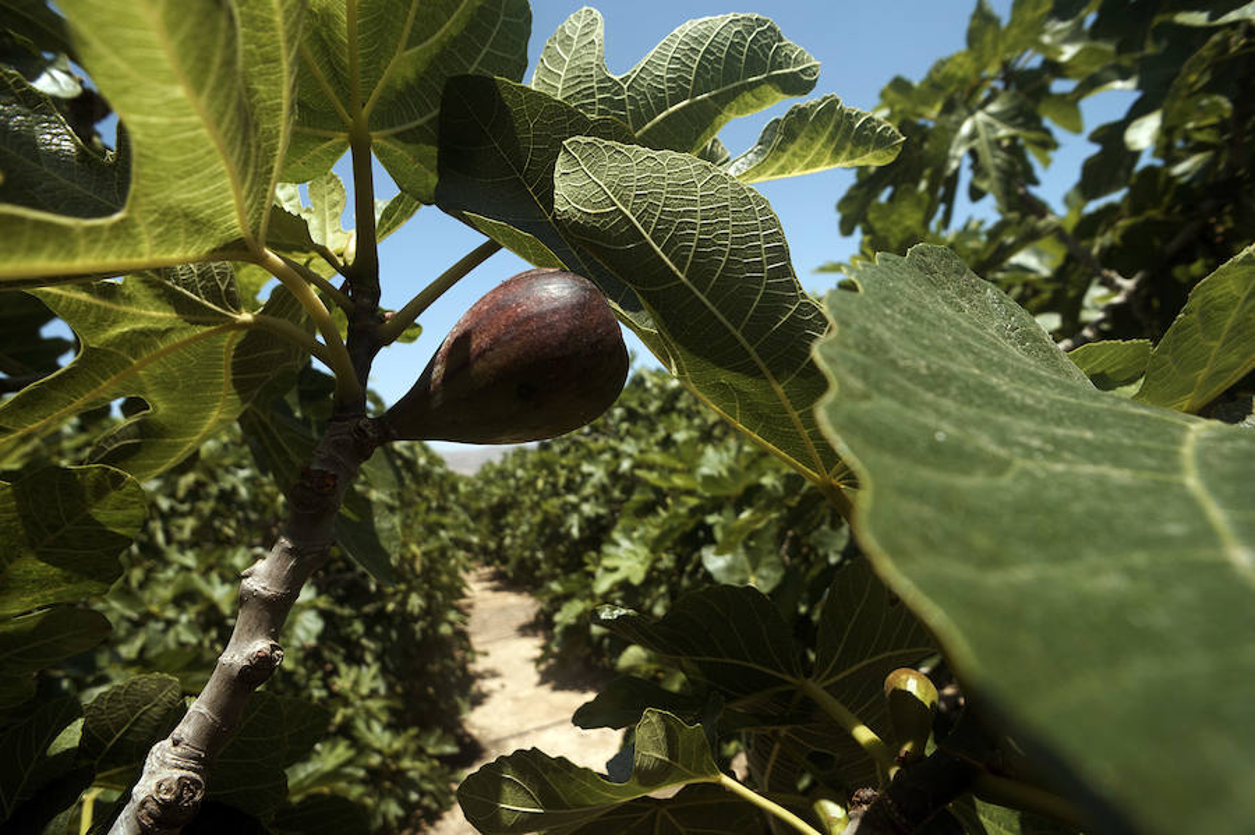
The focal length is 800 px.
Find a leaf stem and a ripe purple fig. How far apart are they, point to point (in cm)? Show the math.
Leaf stem: at (320, 321), depth ≈ 19.0 cm
Ripe purple fig: at (519, 367), depth ≈ 18.5 cm
Gap across the image ≈ 5.0 cm
Depth gap = 19.0 - 18.5 = 0.5 cm
Total distance = √(gap across the image² + depth gap²) = √(5.0² + 0.5²) = 5.0 cm
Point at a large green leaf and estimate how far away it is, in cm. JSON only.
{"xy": [704, 286], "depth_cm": 19.2}
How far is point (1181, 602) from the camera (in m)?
0.084
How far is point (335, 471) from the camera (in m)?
0.182
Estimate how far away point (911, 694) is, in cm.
18.7
